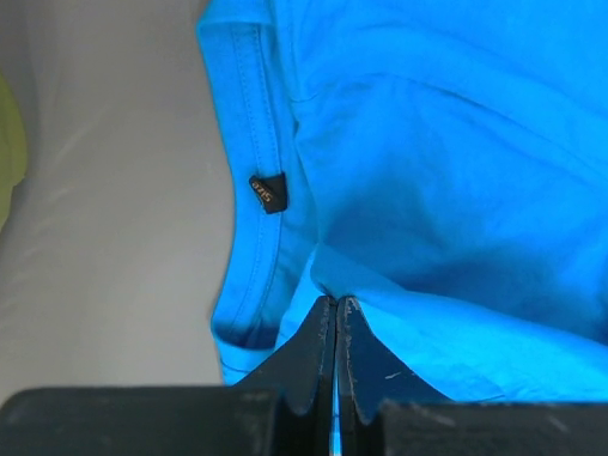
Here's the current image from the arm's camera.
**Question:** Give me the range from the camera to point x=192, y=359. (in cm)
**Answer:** 26 cm

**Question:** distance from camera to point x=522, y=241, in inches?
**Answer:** 9 in

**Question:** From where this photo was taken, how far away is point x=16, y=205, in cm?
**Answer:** 22 cm

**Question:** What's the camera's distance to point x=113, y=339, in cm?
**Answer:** 25 cm

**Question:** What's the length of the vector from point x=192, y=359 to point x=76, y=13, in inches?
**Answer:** 7 in

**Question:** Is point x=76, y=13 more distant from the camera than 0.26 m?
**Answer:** No

